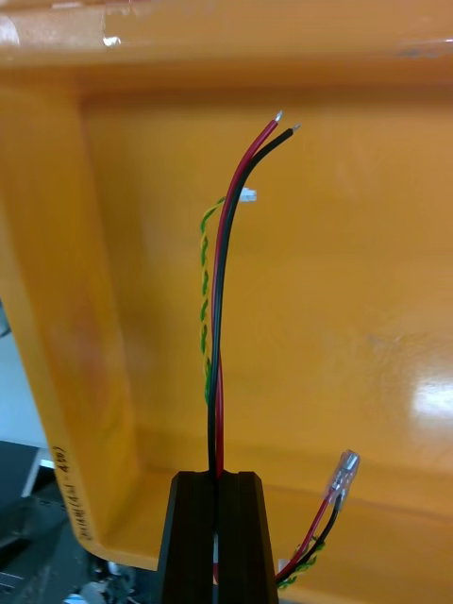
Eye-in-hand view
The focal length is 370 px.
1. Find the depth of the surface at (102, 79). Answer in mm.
The surface at (102, 79) sits about 146 mm away.
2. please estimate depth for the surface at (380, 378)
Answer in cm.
Looks like 22.2 cm.
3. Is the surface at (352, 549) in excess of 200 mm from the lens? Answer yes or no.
Yes
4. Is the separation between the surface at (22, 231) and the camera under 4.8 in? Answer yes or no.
No
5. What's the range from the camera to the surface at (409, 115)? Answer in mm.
Somewhere near 158 mm.
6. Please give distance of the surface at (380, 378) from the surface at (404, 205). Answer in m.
Close to 0.104 m.
